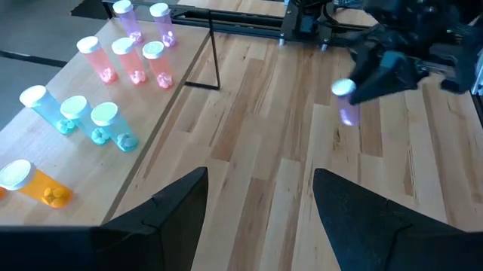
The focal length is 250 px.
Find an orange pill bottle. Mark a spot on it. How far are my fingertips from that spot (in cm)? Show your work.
Where the fingertips would meet: pixel (265, 180), depth ≈ 11.0 cm
Orange pill bottle: pixel (23, 179), depth ≈ 20.5 cm
Forward = object depth − fingertip depth = 20.5 − 11.0 = 9.5 cm
Right of the fingertips ≈ -19.7 cm
Down from the fingertips ≈ 1.7 cm
Total distance = √(forward² + right² + down²) = √(9.5² + (-19.7)² + 1.7²) = 21.9 cm
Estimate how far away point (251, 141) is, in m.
0.47
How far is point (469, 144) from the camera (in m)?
0.44
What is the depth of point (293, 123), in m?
0.49
